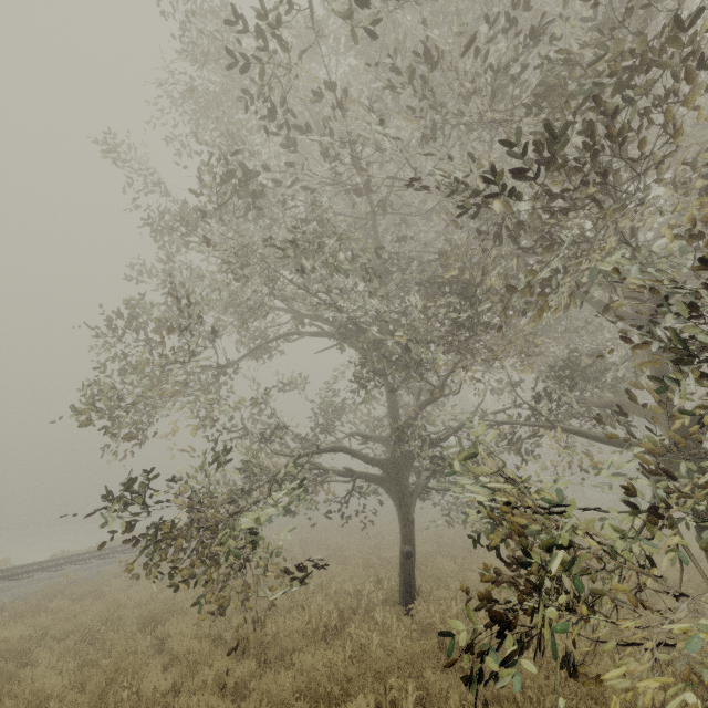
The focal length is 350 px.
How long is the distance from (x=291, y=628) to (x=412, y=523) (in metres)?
3.40

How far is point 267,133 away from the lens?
550cm

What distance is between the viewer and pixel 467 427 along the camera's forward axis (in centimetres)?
437

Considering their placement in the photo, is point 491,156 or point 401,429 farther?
point 401,429

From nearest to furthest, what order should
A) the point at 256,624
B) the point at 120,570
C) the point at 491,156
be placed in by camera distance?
1. the point at 491,156
2. the point at 256,624
3. the point at 120,570

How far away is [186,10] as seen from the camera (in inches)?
252

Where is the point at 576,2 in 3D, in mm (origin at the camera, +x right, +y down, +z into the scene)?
(3198, -5038, 5078)

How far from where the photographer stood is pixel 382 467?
9195mm

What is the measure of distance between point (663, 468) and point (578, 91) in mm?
3897

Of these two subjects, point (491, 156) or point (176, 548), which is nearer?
point (491, 156)

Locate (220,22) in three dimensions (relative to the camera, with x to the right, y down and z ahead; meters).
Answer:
(-3.28, -8.15, 8.70)

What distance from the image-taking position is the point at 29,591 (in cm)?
1162

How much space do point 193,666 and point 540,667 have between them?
18.8 feet

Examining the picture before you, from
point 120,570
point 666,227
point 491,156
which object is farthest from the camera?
point 120,570

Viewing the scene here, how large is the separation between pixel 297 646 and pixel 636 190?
27.8ft

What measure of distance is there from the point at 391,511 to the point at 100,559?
26.4m

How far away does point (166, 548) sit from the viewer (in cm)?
580

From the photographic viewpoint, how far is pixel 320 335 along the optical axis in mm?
10047

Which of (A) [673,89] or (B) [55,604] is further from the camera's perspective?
(B) [55,604]

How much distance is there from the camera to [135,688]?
5.58 m

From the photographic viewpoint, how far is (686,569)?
9.66 metres

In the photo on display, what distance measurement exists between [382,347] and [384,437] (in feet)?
10.4
